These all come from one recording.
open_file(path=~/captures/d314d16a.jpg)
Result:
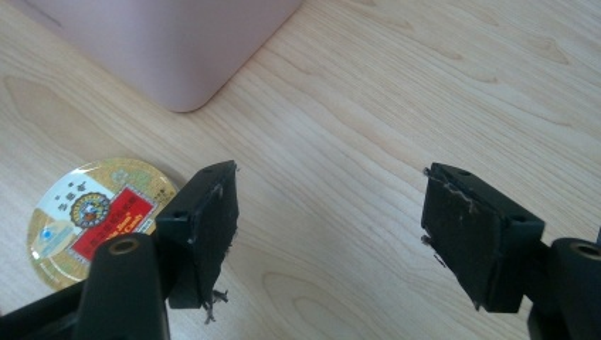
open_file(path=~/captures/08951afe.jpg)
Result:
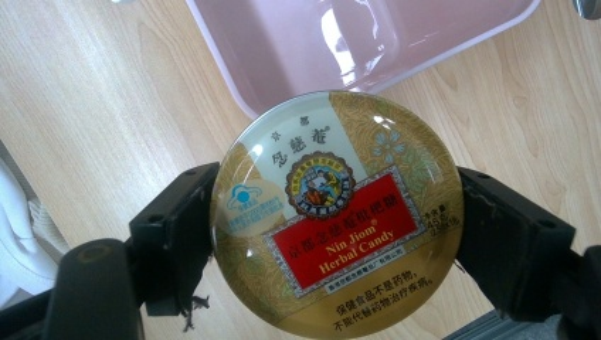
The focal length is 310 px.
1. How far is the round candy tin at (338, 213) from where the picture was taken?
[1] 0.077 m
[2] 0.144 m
1
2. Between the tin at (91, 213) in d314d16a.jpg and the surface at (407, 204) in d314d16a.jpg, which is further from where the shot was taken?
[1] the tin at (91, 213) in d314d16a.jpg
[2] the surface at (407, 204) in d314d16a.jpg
2
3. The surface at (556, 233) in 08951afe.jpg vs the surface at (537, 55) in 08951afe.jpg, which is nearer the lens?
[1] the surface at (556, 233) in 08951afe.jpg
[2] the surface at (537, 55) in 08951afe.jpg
1
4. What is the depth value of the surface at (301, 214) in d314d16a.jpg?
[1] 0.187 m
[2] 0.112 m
1
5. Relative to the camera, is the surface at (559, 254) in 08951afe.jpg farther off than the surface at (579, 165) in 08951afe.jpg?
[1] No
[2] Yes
1
